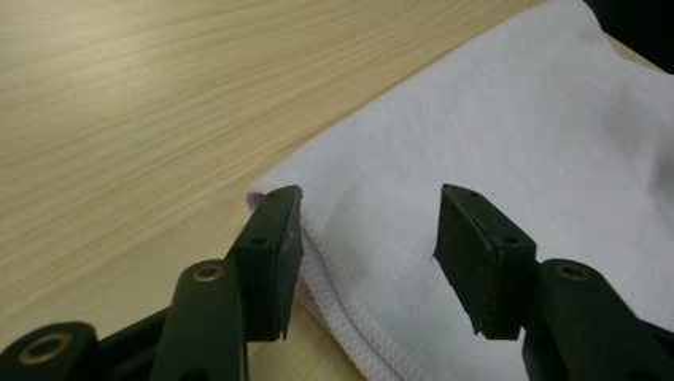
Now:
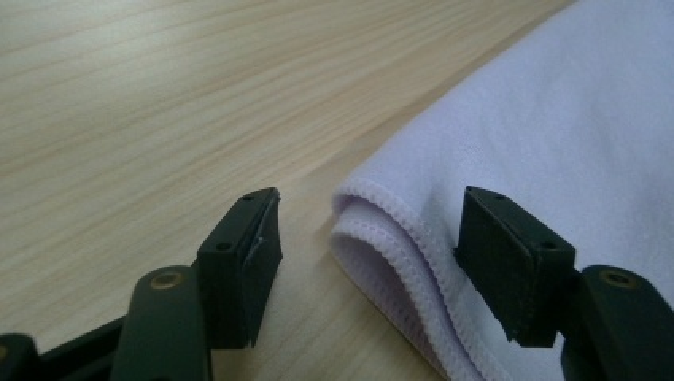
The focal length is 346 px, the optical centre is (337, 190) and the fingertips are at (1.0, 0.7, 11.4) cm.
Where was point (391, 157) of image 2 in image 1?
[293, 160]
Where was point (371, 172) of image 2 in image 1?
[274, 173]
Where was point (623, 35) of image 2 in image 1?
[536, 57]
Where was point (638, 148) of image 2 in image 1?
[534, 152]
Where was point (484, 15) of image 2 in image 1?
[411, 40]
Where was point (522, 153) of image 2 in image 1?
[425, 157]
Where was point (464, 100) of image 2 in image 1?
[372, 113]
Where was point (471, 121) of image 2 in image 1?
[376, 130]
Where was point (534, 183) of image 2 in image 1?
[434, 183]
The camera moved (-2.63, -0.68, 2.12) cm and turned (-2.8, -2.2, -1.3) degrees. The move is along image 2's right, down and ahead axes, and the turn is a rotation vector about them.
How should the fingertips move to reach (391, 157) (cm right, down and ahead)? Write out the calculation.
In image 1: (293, 160)
Lens distortion: small
Without the rotation = (293, 160) rotated by (2.8, 2.2, 1.3) degrees = (307, 142)
Parallax in x = 307 − 391 = -84 px
Pixels from centre = 307 − 337 = -30 px
Depth = (focal length × move right − pixels from centre × move ahead) ÷ parallax = (346 × (-2.63) − (-30) × 2.12) ÷ (-84) = (-909.98 − (-63.6)) ÷ (-84) = -846.38 ÷ (-84) = 10.1 cm
Right of the camera = (x − centre x) × depth ÷ focal length = (391 − 337) × 10.1 ÷ 346 = 1.6 cm
Down from the camera = (y − centre y) × depth ÷ focal length = (157 − 190) × 10.1 ÷ 346 = -1.0 cm
From the fingertips = (right, down, depth) − fingertips = (1.6, -1.0, 10.1) − (1.0, 0.7, 11.4) = (0.6, -1.7, -1.3) cm
Would closing now pinch that exact spot? no
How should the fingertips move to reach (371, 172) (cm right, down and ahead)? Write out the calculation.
In image 1: (274, 173)
Lens distortion: small
Without the rotation = (274, 173) rotated by (2.8, 2.2, 1.3) degrees = (288, 155)
Parallax in x = 288 − 371 = -83 px
Pixels from centre = 288 − 337 = -49 px
Depth = (focal length × move right − pixels from centre × move ahead) ÷ parallax = (346 × (-2.63) − (-49) × 2.12) ÷ (-83) = (-909.98 − (-103.88)) ÷ (-83) = -806.1 ÷ (-83) = 9.7 cm
Right of the camera = (x − centre x) × depth ÷ focal length = (371 − 337) × 9.7 ÷ 346 = 1.0 cm
Down from the camera = (y − centre y) × depth ÷ focal length = (172 − 190) × 9.7 ÷ 346 = -0.5 cm
From the fingertips = (right, down, depth) − fingertips = (1.0, -0.5, 9.7) − (1.0, 0.7, 11.4) = (0.0, -1.2, -1.7) cm
Would closing now pinch that exact spot? maybe
